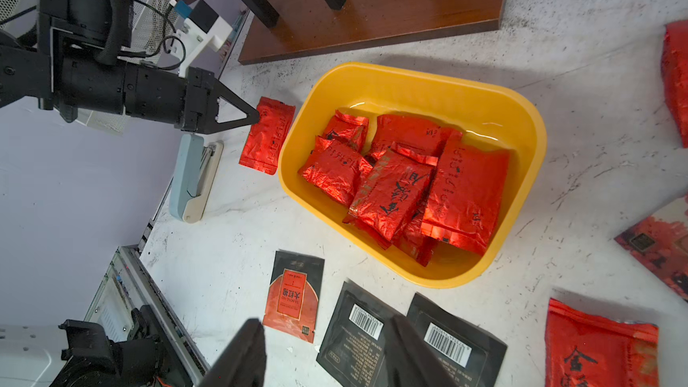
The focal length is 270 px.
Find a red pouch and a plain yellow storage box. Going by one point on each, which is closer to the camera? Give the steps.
Red pouch: at (267, 135), depth ≈ 38.6 cm
Plain yellow storage box: at (498, 120), depth ≈ 24.0 cm
Compare the depths: 24.0 < 38.6
Closer to the camera: plain yellow storage box
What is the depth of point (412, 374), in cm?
6.8
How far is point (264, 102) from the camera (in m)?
0.396
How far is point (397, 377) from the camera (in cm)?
8.0
